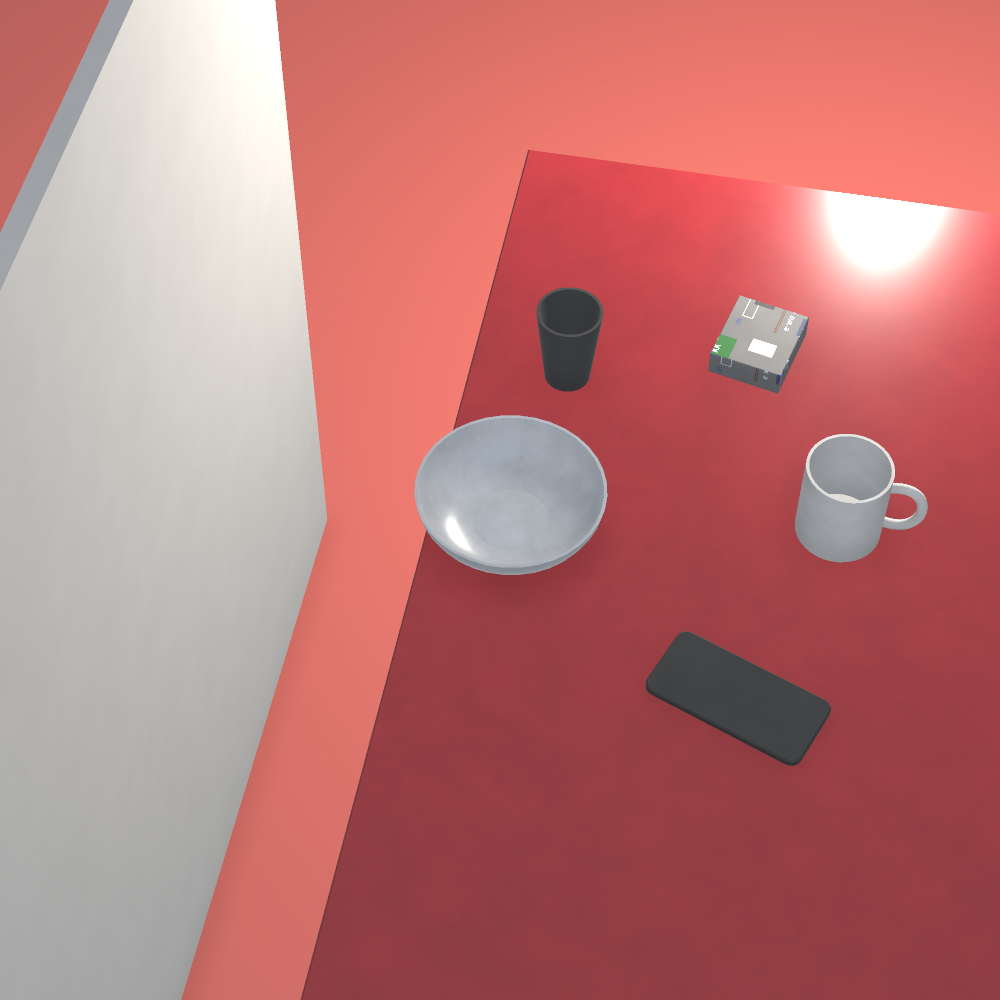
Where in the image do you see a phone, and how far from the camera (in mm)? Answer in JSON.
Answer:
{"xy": [738, 698], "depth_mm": 1918}

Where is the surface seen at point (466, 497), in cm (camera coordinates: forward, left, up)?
(205.9, 3.2, 0.2)

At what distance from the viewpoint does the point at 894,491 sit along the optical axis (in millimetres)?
1975

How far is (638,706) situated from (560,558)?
0.155 meters

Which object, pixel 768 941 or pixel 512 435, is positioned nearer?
pixel 768 941

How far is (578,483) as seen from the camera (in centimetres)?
205.1

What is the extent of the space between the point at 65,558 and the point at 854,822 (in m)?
0.724

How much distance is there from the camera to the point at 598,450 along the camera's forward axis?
82.74 inches

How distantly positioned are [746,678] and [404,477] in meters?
1.197

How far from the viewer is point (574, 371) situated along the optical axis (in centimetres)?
211.9

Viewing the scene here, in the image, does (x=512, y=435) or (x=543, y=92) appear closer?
(x=512, y=435)

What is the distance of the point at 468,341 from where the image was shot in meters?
3.215

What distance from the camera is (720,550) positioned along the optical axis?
2.028 metres

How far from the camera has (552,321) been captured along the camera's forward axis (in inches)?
83.81

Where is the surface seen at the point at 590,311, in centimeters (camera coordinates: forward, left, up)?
(211.3, -9.0, 18.7)

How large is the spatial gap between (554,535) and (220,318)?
472 mm

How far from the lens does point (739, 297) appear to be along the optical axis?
2.189m

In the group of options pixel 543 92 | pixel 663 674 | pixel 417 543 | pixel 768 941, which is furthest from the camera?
pixel 543 92

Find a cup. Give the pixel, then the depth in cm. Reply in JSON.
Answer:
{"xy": [568, 336], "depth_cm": 206.8}
